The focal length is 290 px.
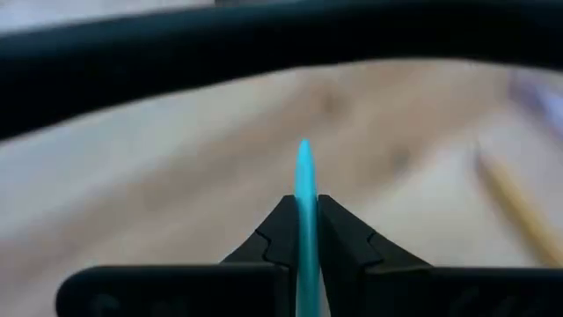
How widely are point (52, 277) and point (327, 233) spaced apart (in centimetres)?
11.7

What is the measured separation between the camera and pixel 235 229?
12.6 centimetres

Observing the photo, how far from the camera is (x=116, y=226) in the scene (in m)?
0.128

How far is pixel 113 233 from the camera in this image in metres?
0.126

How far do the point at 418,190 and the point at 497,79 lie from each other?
0.347 ft

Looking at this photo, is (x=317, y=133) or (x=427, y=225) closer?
(x=427, y=225)

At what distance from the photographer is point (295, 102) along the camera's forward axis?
17.2cm

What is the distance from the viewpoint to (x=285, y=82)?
0.183 m

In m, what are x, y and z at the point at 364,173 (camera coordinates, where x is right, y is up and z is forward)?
(0.040, -0.006, 0.140)

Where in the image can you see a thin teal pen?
(304, 176)

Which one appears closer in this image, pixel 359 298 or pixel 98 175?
pixel 359 298

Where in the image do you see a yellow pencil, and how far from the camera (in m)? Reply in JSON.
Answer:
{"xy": [519, 207], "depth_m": 0.126}

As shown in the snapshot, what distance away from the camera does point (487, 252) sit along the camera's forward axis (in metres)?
0.115

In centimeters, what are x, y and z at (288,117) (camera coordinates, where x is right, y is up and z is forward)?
(0.3, 2.5, 16.5)

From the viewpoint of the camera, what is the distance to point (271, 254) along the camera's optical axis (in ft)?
0.209

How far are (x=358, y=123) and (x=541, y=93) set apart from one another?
0.113 m

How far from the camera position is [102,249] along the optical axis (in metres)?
0.122

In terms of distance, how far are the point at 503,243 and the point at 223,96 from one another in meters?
0.161

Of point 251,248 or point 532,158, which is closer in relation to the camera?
point 251,248
